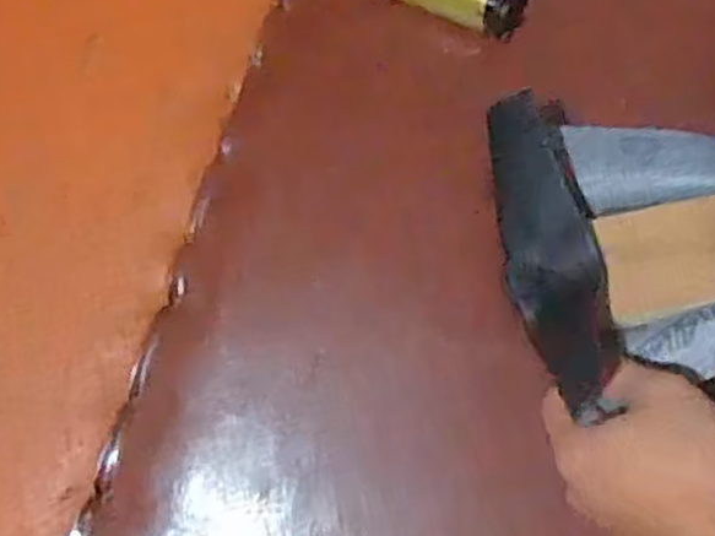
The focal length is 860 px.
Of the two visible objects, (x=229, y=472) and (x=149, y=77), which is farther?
(x=149, y=77)

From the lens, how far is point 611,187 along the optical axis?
50.0 centimetres

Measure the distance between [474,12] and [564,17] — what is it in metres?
0.077

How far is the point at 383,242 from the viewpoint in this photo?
0.549 meters

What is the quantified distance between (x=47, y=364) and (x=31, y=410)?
1.11 inches

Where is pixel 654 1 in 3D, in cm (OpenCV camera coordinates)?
(20.5, -18.4, 57.4)

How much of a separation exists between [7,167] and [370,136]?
0.243m

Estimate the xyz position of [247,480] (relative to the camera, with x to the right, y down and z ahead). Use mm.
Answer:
(-65, 125, 521)

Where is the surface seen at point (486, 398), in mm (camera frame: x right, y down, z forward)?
(78, 77, 516)

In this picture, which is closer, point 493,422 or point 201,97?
point 493,422

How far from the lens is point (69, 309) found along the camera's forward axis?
1.811 ft

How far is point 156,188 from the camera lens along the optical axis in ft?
1.904

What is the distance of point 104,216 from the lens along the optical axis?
573mm

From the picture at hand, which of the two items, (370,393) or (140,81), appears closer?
(370,393)

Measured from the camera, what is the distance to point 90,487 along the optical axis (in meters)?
0.530

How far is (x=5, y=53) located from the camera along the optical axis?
592 millimetres

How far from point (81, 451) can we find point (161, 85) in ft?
0.830

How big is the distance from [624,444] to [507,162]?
0.586ft

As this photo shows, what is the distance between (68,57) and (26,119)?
53 mm

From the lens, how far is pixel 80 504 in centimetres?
52.8

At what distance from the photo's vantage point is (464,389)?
52.0 cm
